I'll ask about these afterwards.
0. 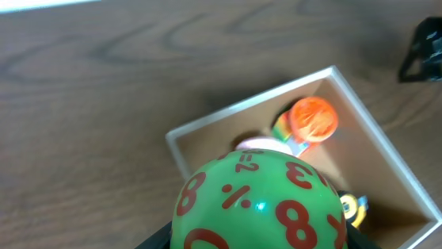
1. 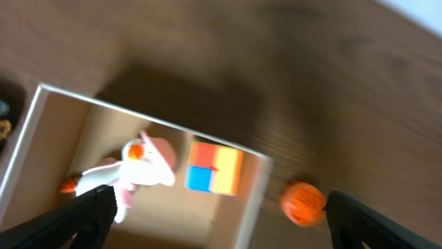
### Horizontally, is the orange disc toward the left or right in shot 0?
right

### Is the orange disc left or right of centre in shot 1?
right

